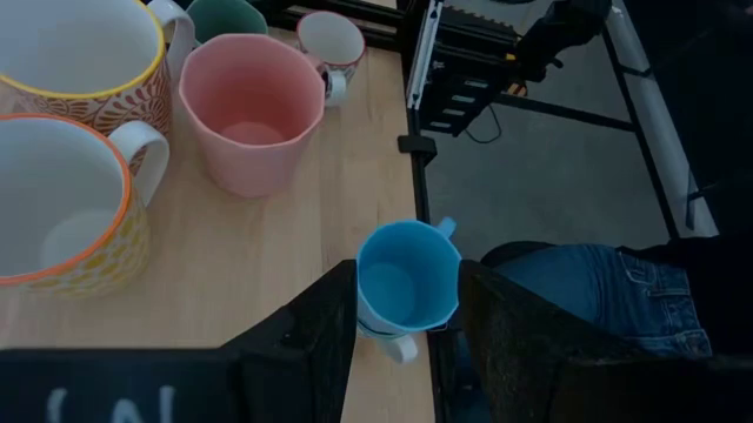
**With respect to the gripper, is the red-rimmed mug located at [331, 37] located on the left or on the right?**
Left.

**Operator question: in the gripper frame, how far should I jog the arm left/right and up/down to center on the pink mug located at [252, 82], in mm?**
Left: 105 millimeters and up: 52 millimeters.

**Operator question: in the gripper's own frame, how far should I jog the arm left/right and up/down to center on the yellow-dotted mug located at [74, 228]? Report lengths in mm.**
Left: 224 millimeters and down: 44 millimeters.

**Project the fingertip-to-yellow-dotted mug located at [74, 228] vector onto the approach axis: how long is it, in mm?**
About 148 millimeters.

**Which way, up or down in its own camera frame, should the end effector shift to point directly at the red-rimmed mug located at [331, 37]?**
Up.

